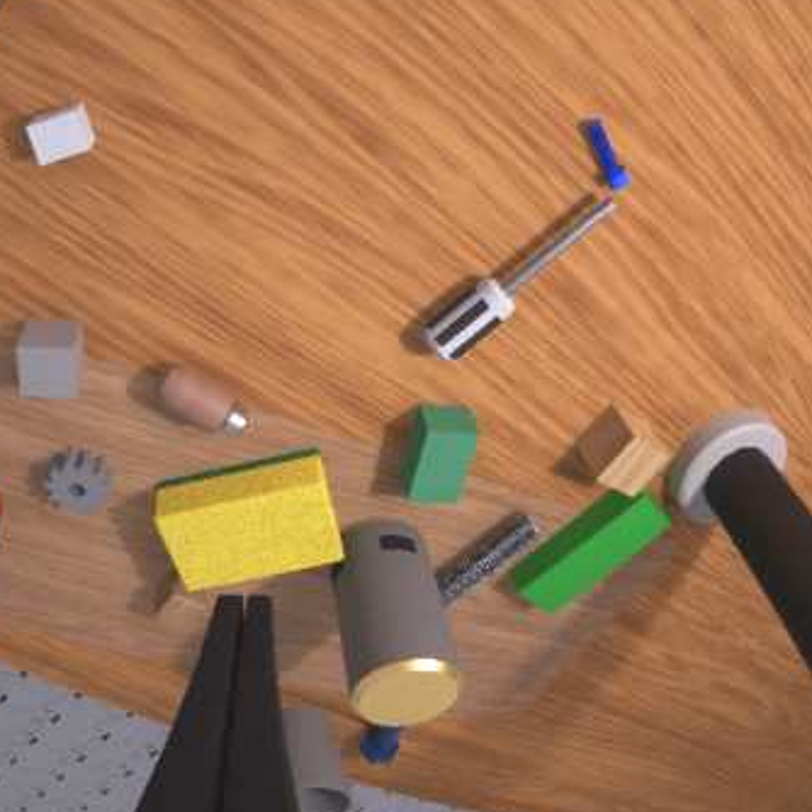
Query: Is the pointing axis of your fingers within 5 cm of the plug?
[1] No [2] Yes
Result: 1
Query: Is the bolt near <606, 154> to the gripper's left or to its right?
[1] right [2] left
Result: 1
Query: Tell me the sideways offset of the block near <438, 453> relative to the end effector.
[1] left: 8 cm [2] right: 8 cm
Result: 2
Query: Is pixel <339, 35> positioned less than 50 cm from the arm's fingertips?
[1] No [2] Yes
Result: 2
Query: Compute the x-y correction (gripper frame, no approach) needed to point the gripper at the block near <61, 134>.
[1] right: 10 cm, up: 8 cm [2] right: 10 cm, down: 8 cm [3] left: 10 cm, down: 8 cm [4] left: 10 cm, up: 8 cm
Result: 4
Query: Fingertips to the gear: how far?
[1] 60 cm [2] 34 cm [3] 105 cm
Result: 2
